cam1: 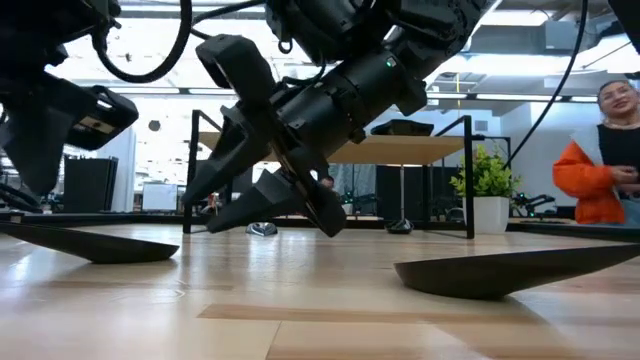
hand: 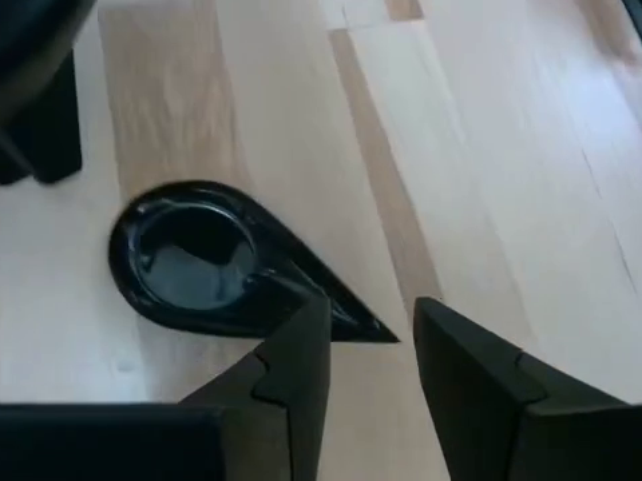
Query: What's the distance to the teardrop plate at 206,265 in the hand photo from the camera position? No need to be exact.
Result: 143 mm
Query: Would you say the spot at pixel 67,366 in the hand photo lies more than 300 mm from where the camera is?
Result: no
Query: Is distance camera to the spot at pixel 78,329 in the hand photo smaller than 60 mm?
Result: no
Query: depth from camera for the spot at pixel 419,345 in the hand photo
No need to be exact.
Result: 101 mm
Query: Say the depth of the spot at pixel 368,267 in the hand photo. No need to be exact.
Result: 156 mm
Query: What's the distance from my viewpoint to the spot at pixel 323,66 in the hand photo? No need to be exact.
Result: 178 mm
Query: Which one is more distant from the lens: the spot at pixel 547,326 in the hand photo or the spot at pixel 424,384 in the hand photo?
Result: the spot at pixel 547,326 in the hand photo
